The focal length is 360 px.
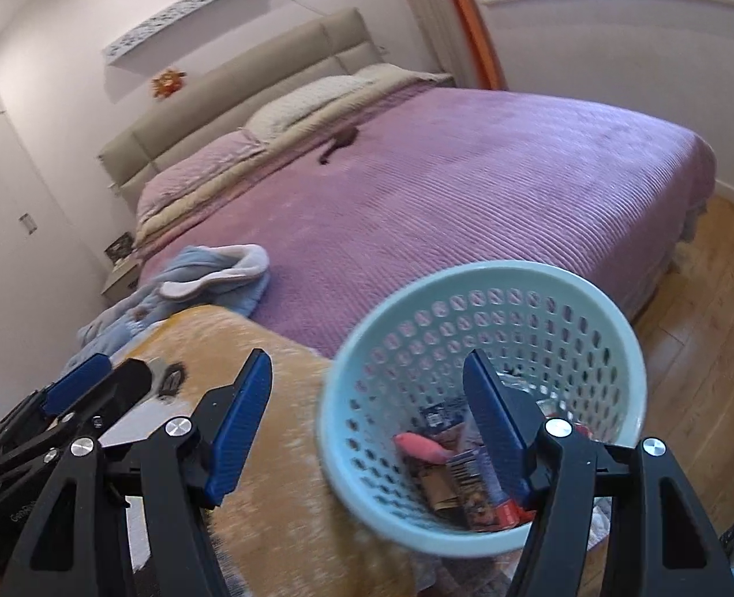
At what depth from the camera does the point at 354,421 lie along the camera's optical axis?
1.025 feet

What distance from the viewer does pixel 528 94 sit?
108.0 centimetres

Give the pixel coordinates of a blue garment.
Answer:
(197, 282)

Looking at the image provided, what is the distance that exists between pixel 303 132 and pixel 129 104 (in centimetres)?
128.5

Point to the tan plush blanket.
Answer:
(279, 500)

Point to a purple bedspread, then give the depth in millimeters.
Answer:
(486, 196), 720 millimeters

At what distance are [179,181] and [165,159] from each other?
44.4 cm

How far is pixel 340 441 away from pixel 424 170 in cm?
80.9

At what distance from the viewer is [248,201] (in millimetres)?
1346

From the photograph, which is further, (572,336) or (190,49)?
(190,49)

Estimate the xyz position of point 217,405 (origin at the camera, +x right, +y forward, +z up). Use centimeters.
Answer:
(-4.1, 8.9, -3.0)

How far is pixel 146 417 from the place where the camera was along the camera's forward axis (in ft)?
1.127

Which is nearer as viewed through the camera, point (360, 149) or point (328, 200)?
point (328, 200)

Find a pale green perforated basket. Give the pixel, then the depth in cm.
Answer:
(493, 282), 33.5 cm

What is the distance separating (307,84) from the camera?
71.86 inches

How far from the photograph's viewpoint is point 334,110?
1.513m

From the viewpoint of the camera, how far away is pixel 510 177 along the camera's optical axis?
732 millimetres

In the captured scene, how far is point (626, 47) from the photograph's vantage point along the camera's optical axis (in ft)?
3.119

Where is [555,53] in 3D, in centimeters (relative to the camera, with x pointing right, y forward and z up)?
(98.9, 133.6, 125.3)

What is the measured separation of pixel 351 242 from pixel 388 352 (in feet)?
1.541

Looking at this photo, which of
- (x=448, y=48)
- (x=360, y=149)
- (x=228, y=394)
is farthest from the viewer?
(x=448, y=48)
